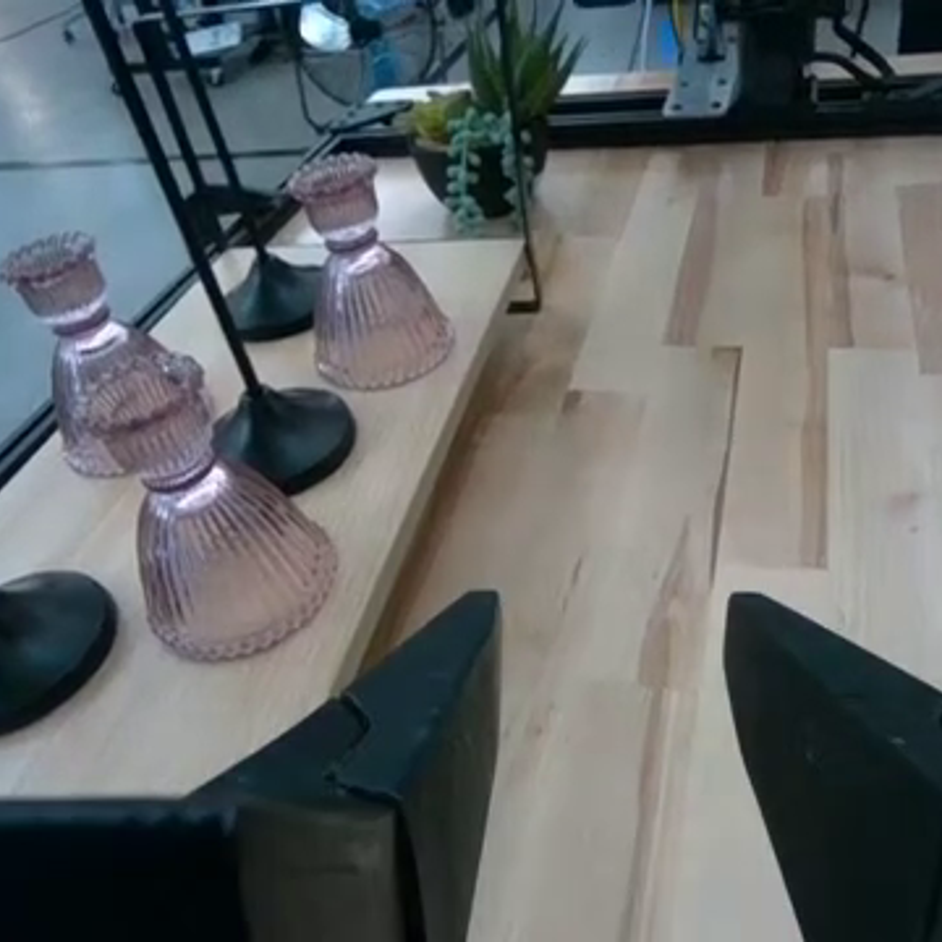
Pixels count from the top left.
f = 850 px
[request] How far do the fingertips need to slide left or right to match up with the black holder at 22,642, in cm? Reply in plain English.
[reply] Looks like 18.4cm to the left.
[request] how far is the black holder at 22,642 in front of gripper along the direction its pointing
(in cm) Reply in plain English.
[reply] Around 15.0cm to go.
